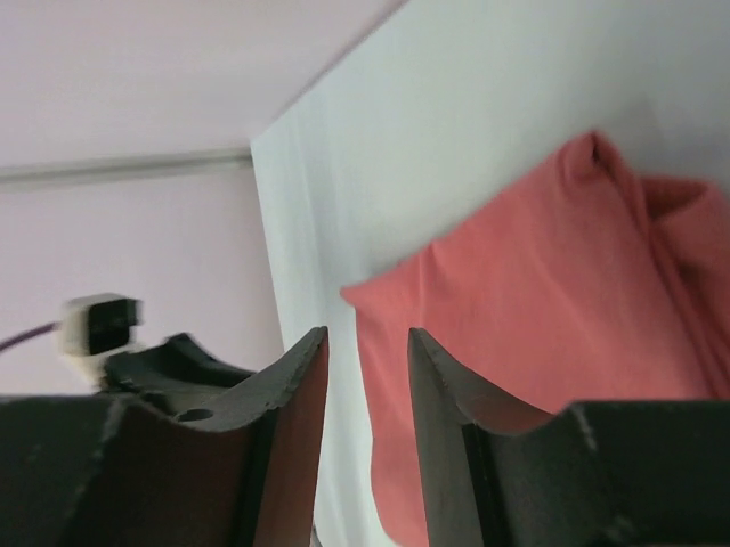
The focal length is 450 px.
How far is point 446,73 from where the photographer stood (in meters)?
0.26

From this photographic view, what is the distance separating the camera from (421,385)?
0.12 meters

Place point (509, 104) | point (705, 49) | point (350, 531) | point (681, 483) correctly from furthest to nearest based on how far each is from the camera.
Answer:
1. point (350, 531)
2. point (509, 104)
3. point (705, 49)
4. point (681, 483)

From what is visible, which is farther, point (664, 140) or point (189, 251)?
point (189, 251)

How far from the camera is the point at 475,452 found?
0.06 meters

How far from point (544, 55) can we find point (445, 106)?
0.254ft

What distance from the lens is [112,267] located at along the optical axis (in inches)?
26.32

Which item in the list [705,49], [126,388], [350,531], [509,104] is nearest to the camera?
[705,49]

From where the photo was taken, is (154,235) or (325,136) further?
(154,235)

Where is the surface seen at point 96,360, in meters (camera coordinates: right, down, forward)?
(-0.227, 0.076, 0.339)

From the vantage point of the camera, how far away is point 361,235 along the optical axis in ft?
1.34

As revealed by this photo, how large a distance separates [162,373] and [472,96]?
1.010 feet

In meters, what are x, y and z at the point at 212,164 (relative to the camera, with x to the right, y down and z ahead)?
(-0.273, -0.182, 0.724)

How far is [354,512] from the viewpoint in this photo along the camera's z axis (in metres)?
0.55

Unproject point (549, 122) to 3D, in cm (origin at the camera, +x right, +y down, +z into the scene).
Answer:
(8.7, -7.1, 20.2)

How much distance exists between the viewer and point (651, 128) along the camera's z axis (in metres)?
0.16

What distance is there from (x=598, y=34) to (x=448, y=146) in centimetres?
11.0

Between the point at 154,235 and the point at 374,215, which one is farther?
the point at 154,235

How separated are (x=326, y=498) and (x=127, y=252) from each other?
0.51m

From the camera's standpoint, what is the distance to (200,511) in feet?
0.17

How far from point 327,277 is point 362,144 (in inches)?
7.43

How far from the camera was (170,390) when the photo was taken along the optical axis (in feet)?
1.04

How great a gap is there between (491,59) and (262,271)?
0.62m
